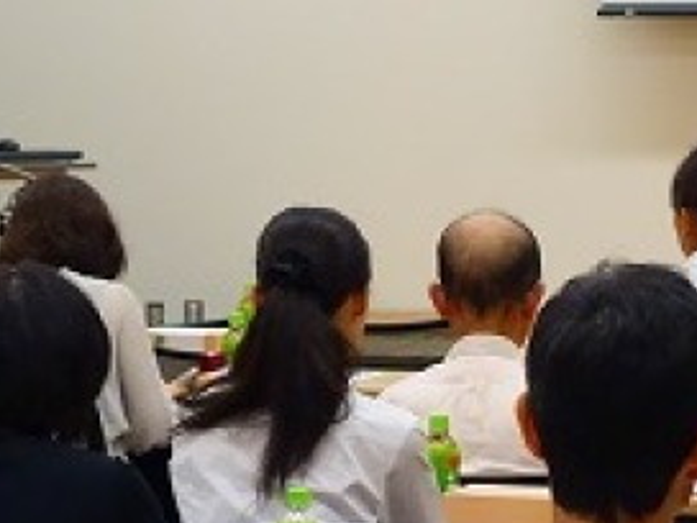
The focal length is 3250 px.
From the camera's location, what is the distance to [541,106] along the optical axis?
12.5m

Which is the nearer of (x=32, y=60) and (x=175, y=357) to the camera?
(x=175, y=357)

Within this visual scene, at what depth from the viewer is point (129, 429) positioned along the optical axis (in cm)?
697

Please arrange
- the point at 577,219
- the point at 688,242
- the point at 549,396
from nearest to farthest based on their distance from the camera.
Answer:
the point at 549,396, the point at 688,242, the point at 577,219

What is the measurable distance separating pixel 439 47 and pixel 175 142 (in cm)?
112

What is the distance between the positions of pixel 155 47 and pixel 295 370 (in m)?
7.62

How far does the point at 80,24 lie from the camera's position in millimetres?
12958

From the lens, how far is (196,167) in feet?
42.2

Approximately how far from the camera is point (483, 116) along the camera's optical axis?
41.4 feet

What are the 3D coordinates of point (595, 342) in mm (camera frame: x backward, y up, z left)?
(-2923, -72, -221)

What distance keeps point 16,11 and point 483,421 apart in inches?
278

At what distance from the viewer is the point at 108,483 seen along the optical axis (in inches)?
172

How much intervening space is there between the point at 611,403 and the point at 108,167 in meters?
10.1

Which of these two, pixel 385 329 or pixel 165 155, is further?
pixel 165 155

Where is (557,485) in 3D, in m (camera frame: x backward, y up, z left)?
(-2.94, -0.20, -0.19)

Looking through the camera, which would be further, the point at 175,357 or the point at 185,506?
the point at 175,357

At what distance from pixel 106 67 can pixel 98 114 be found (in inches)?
7.3

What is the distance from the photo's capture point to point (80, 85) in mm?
12975

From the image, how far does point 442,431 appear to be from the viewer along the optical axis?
601 centimetres

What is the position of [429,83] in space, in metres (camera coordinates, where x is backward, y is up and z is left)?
(-12.65, 0.69, -0.31)

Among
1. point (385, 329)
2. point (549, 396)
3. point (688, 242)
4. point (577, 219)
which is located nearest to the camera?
point (549, 396)

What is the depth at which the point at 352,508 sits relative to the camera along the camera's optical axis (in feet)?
17.3

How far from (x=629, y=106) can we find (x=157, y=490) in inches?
237
